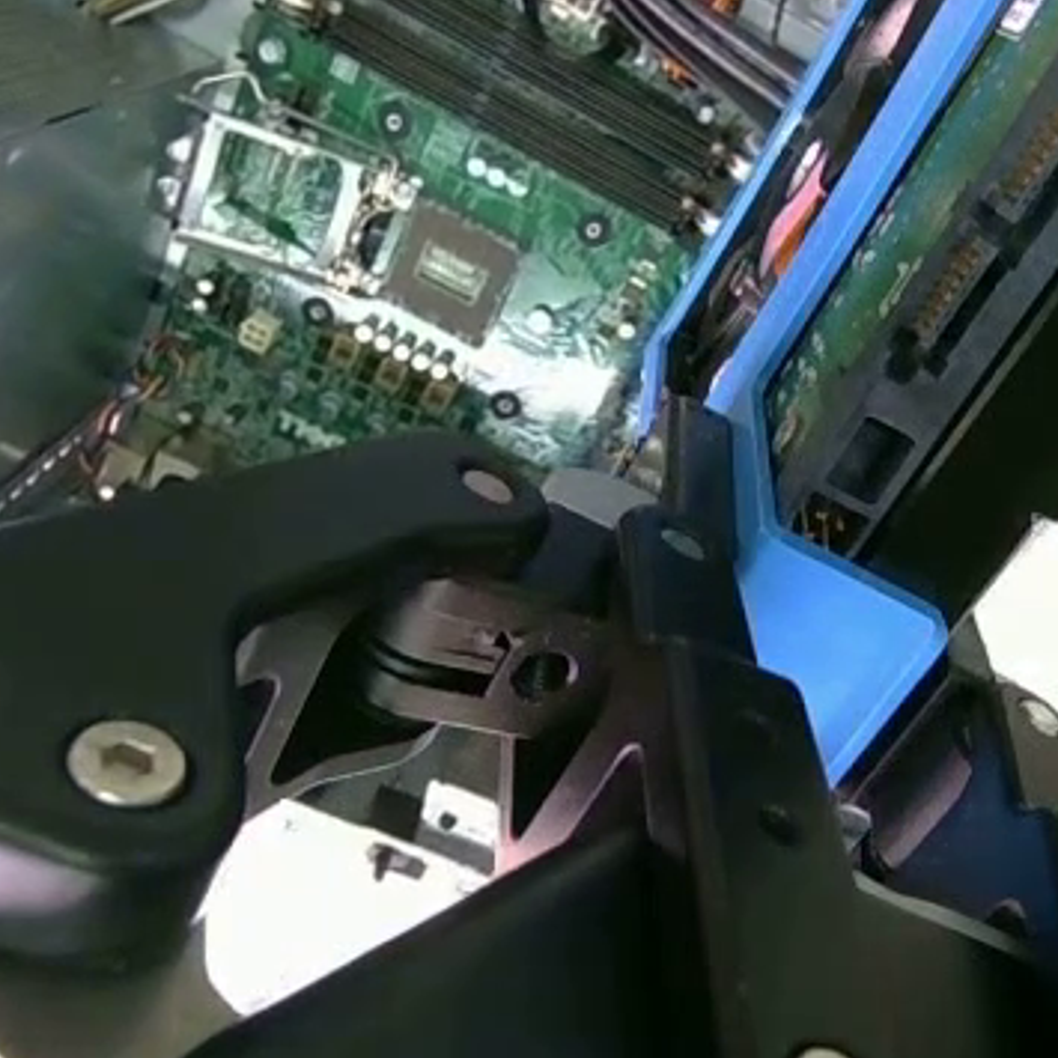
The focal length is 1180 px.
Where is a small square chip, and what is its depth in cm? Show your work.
Pixel: (454, 272)
Opposite edges: (399, 247), (502, 299)
Span in the image = sqrt((502 - 399)^2 + (299 - 247)^2) = 115 px
True span: about 4.0 cm
Distance = focal length * true span / span in the image = 1180 * 4.0 / 115 = 41.0 cm
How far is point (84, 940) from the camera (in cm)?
6.4
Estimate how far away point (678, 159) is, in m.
0.396
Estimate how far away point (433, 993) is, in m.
0.066
